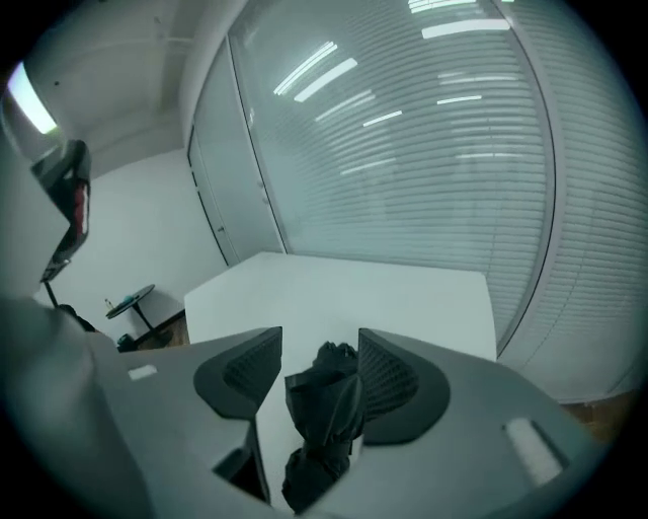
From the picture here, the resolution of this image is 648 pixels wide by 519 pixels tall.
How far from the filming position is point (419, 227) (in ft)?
1.23

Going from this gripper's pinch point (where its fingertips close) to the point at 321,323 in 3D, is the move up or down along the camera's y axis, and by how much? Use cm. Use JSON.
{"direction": "down", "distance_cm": 10.7}

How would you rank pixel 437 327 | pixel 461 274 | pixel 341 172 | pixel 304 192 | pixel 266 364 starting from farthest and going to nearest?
1. pixel 304 192
2. pixel 341 172
3. pixel 461 274
4. pixel 437 327
5. pixel 266 364

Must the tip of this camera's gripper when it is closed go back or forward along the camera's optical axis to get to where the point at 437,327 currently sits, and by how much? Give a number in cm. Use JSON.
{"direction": "forward", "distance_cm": 13.4}

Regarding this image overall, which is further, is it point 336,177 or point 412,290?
point 336,177

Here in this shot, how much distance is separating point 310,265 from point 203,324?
48.6 cm

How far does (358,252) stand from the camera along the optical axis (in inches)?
21.49

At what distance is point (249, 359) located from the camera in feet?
0.20

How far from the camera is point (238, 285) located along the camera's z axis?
672 millimetres

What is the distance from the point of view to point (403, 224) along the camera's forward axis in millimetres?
399

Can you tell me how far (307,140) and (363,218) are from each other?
0.34 m

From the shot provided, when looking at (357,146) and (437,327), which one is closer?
(437,327)

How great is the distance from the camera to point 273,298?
0.50 metres

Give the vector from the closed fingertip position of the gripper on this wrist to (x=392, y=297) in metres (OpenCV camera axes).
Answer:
(0.177, 0.048, 0.252)

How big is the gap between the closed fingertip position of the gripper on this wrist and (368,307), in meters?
0.28

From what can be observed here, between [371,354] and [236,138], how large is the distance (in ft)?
3.74

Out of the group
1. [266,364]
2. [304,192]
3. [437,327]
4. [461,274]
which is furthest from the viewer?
[304,192]

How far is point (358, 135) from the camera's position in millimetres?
357

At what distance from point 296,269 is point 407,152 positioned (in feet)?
1.85

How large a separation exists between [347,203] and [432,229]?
10.57 inches

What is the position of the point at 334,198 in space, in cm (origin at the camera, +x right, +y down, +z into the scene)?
(3.5, -20.4, 50.6)

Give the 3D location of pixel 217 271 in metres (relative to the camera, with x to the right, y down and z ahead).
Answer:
(-1.801, 0.232, 2.258)

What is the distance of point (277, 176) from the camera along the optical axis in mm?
635

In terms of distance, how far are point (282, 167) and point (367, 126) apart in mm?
391

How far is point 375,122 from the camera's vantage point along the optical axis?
0.31m

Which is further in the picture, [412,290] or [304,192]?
[304,192]

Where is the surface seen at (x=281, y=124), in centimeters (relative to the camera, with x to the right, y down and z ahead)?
(-16.9, -53.0, 48.4)
